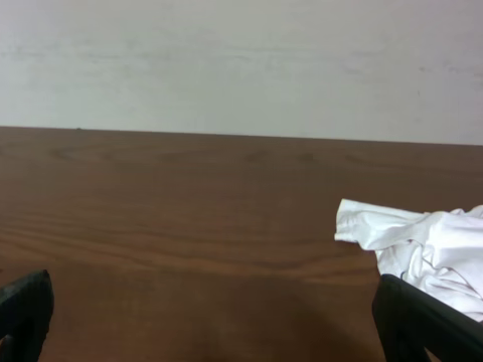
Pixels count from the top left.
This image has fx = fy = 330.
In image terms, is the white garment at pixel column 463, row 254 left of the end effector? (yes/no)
No

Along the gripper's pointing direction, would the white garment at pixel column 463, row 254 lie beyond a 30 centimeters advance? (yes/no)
No

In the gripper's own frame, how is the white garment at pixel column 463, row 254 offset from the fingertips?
Right by 22.9 centimeters, down by 11.6 centimeters, forward by 17.2 centimeters

